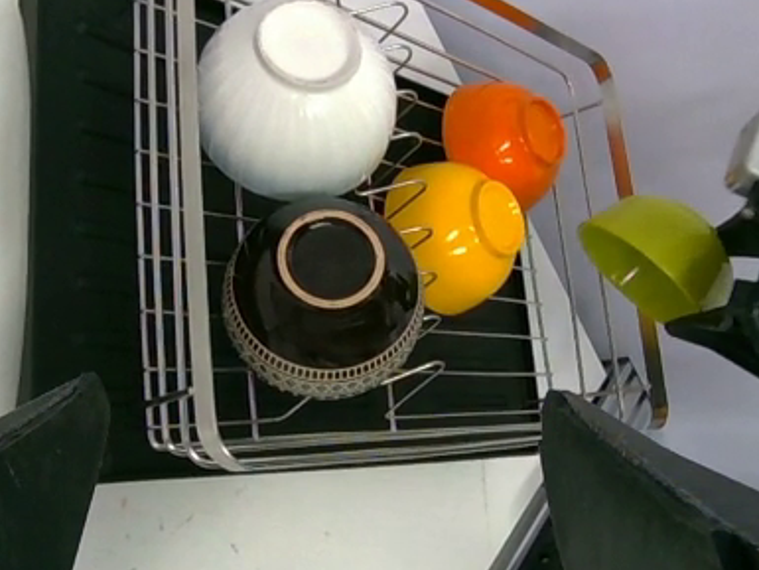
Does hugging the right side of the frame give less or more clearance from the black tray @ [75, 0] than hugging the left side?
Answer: more
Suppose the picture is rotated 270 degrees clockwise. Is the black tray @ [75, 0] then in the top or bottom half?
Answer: bottom
